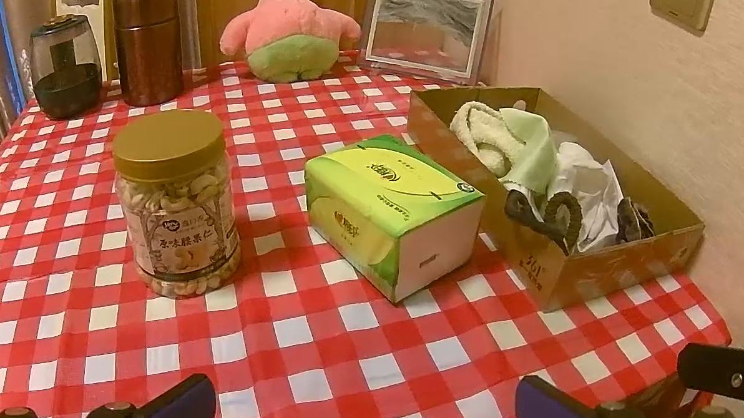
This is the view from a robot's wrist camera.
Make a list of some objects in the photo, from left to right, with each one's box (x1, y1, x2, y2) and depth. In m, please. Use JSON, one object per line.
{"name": "black transparent container", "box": [31, 15, 102, 120], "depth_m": 0.596}
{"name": "plastic jar of cashews", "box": [112, 110, 241, 298], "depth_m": 0.320}
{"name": "green tissue pack", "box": [305, 135, 484, 303], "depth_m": 0.337}
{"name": "open cardboard box", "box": [408, 87, 704, 310], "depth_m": 0.357}
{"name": "folded light green towel", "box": [451, 102, 557, 195], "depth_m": 0.441}
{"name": "crumpled white plastic bag", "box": [547, 132, 624, 253], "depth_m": 0.407}

